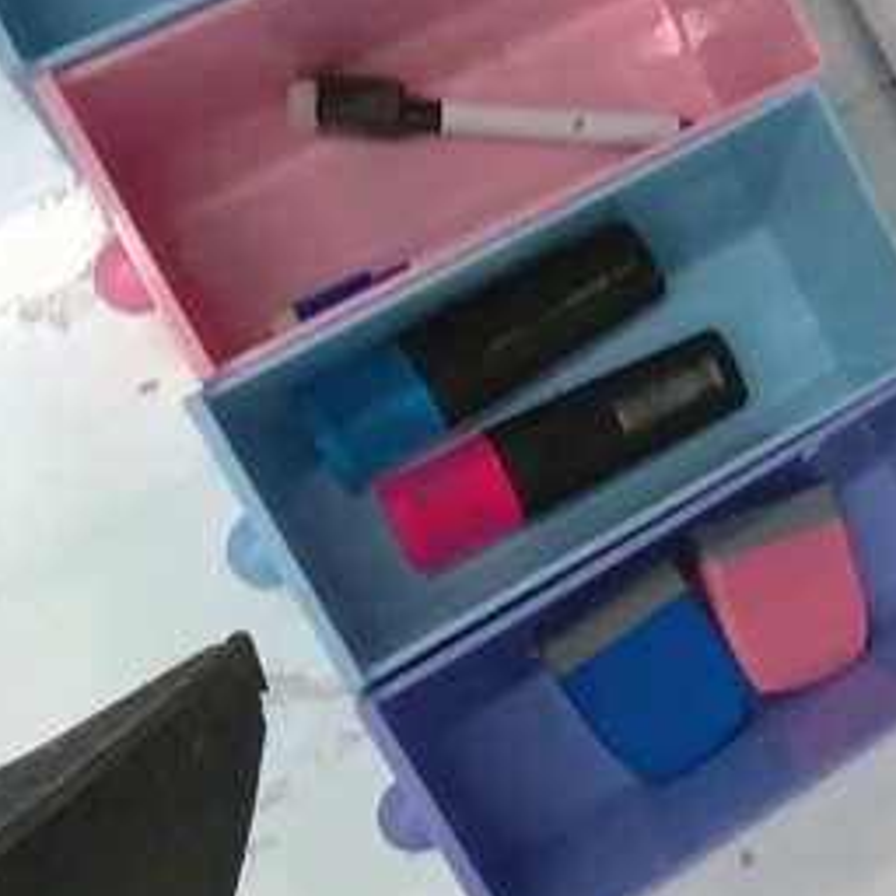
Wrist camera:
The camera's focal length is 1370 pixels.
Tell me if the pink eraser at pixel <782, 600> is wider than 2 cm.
Yes.
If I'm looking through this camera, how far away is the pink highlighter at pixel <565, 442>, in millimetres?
Its depth is about 369 mm.
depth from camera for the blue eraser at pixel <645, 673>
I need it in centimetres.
Somewhere near 36.6 cm.
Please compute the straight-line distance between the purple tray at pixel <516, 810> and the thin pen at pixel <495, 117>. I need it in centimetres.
Looks like 19.2 cm.
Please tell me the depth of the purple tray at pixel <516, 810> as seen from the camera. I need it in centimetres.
It's 38.0 cm away.
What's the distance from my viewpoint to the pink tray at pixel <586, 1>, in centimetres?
Roughly 39.2 cm.
